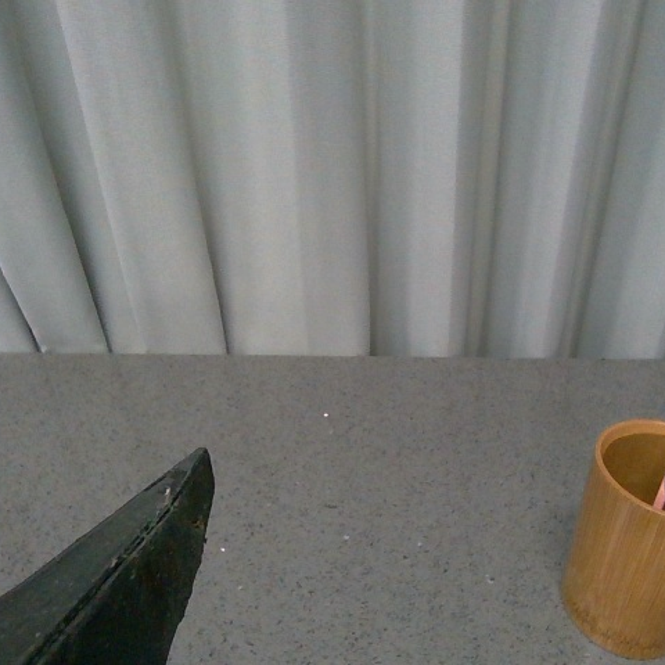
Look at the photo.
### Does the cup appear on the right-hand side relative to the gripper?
Yep

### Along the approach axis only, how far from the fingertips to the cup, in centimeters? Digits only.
13

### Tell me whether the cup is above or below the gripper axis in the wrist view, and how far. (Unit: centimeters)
22 down

